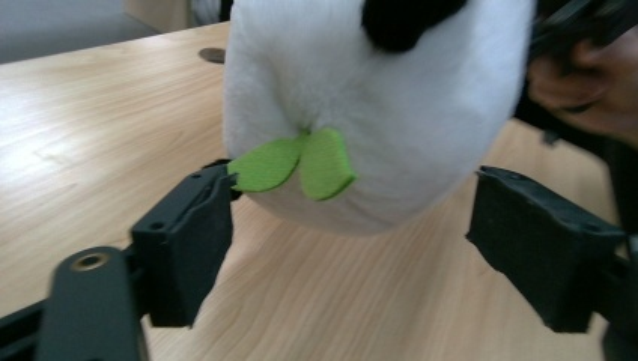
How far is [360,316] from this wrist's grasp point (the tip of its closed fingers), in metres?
0.14

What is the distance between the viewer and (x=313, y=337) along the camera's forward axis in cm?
19.6

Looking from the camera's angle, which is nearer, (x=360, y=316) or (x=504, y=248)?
(x=504, y=248)

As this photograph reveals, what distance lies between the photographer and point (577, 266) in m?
0.07

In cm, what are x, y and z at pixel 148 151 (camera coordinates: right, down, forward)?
(-14.6, -2.5, 27.8)

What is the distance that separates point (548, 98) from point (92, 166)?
14.01 inches

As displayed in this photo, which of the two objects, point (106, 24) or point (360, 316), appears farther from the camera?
point (106, 24)

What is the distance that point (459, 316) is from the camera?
0.23 metres

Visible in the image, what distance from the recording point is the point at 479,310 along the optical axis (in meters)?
0.24

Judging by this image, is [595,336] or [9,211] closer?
[9,211]

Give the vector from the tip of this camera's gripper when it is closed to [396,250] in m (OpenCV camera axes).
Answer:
(0.052, 0.054, 0.151)

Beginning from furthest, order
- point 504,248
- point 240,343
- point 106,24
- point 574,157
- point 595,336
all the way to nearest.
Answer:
point 106,24 > point 574,157 > point 595,336 > point 240,343 > point 504,248

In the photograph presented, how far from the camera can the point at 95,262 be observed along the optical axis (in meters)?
0.07

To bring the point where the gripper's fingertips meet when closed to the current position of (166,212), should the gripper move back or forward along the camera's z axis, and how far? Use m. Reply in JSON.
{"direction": "back", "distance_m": 0.040}

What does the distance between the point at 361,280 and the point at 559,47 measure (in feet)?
0.65

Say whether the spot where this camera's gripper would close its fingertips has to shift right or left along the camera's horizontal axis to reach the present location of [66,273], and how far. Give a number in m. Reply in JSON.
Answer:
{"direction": "left", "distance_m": 0.057}

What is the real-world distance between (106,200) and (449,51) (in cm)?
23.9

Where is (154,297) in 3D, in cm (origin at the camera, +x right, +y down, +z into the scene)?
(-3.5, 2.5, 7.0)

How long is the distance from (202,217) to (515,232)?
7.7 cm

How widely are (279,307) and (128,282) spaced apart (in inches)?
6.20

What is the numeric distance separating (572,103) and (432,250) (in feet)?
0.51

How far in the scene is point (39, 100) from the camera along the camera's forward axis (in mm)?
292

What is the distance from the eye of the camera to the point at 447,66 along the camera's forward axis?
103 millimetres

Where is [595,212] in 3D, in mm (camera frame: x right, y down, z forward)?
(318, 37, 373)

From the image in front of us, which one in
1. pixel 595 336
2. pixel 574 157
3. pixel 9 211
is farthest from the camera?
pixel 574 157

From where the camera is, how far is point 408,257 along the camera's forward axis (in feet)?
0.85

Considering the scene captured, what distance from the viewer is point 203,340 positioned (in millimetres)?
181
